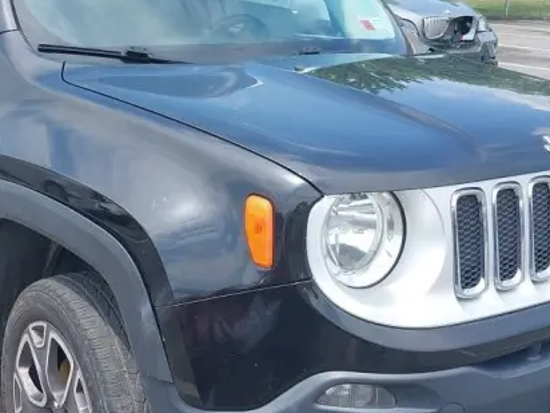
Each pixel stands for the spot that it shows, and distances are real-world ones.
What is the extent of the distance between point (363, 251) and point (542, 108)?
0.81 metres

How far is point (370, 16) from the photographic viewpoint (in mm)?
3795

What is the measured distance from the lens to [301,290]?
2.10 meters

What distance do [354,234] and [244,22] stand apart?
4.43ft

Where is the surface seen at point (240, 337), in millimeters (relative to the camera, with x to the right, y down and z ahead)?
(-74, 280, 2123)

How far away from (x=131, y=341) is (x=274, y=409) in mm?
391

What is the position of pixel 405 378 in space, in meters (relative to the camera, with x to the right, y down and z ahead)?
(0.27, 0.36, 2.11)

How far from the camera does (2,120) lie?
275 cm

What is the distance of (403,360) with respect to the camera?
2.11 metres

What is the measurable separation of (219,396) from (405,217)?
0.57 m

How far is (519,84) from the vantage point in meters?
2.99

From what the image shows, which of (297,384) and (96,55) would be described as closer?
(297,384)

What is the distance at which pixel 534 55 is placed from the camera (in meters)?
17.4

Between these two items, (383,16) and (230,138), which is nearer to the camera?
(230,138)

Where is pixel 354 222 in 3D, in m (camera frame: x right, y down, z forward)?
(0.17, 0.03, 2.19)

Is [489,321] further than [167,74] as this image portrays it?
No

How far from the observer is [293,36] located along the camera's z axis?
3370mm

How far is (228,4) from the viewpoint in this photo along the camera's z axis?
3339 millimetres

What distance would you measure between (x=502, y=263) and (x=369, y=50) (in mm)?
1402

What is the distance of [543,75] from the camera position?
45.6 ft

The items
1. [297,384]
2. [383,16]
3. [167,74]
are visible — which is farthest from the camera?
[383,16]

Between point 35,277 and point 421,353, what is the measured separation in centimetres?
126

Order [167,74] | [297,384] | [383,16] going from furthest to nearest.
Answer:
[383,16], [167,74], [297,384]
